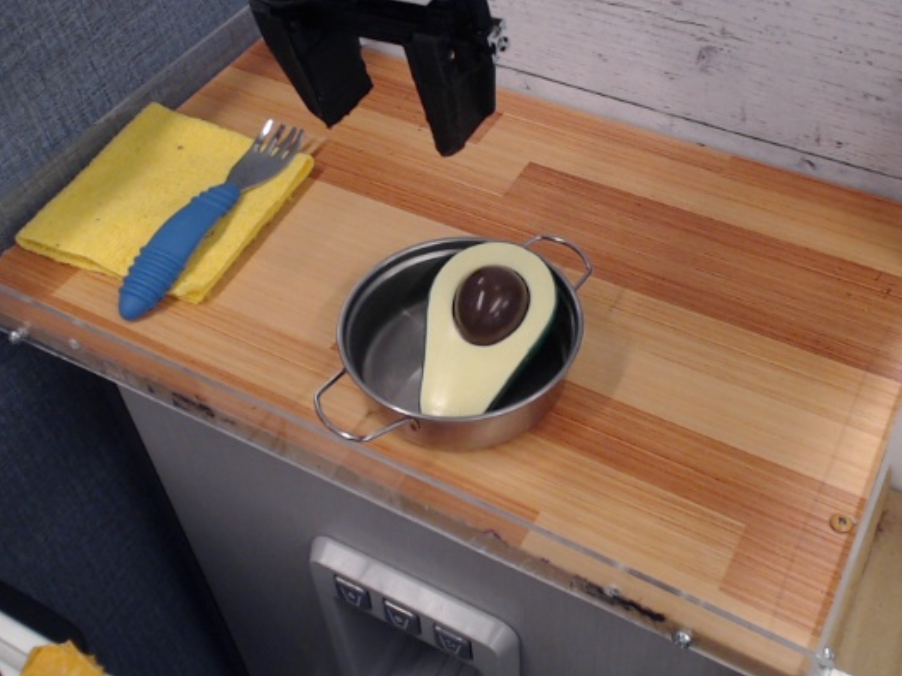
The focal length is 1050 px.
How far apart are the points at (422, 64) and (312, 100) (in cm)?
6.6
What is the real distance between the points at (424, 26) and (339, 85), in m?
0.07
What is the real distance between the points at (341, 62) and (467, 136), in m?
0.06
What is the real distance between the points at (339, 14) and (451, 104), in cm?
5.0
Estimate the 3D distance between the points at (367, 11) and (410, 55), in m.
0.03
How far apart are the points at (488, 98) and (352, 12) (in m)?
0.05
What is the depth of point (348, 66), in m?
0.38
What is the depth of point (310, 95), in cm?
36.9
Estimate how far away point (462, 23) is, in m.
0.32
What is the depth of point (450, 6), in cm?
31.4
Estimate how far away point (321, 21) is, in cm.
34.9
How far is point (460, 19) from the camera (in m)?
0.32
